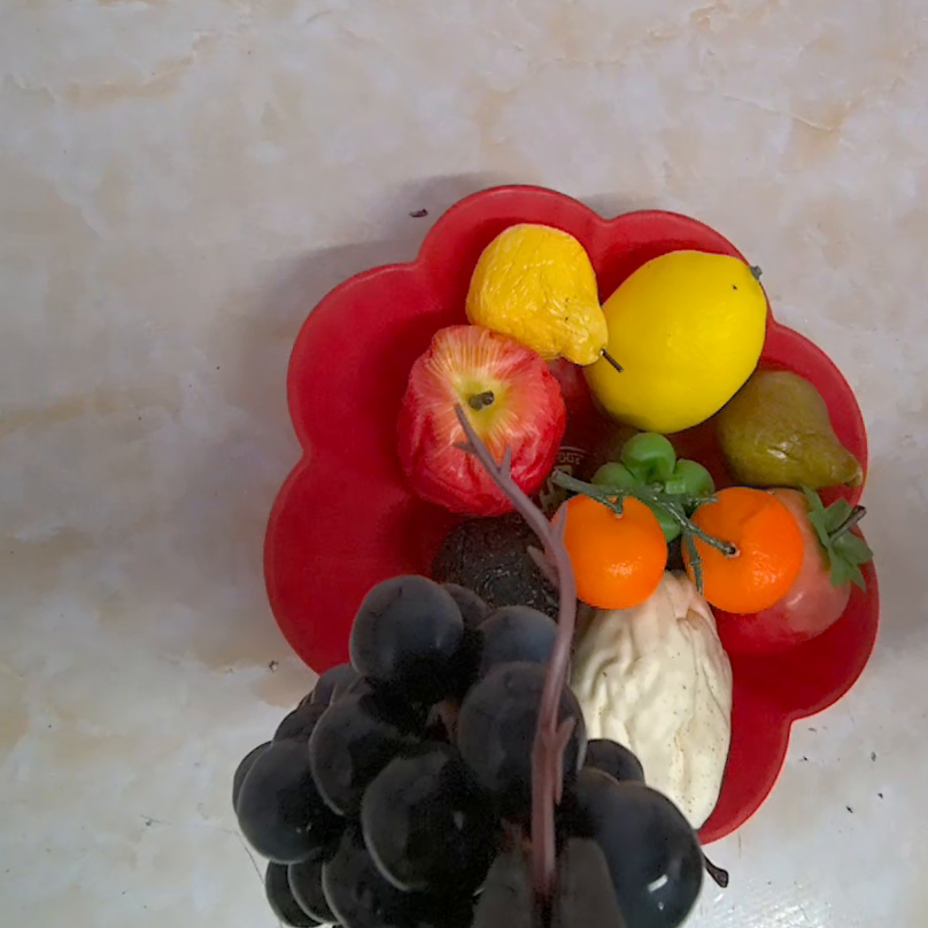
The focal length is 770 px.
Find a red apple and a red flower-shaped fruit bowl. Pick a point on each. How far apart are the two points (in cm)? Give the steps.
Red apple: at (481, 374), depth ~ 28.8 cm
Red flower-shaped fruit bowl: at (352, 533), depth ~ 29.8 cm
Difference across the image ~ 7.6 cm
Depth difference = 29.8 - 28.8 = 1.0 cm
Distance = sqrt(difference across the image**2 + depth difference**2) = sqrt(7.6**2 + 1.0**2) = 7.7 cm
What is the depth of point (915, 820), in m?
0.359
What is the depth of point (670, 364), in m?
0.313
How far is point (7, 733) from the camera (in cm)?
28.2
